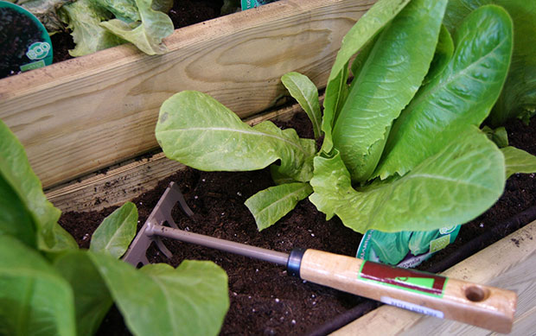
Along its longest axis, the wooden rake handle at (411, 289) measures 14.2 centimeters.
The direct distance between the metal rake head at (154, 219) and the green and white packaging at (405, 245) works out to 19.0 centimeters.
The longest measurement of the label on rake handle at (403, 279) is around 5.3 centimeters.
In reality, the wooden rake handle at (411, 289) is 2.3 centimeters wide.
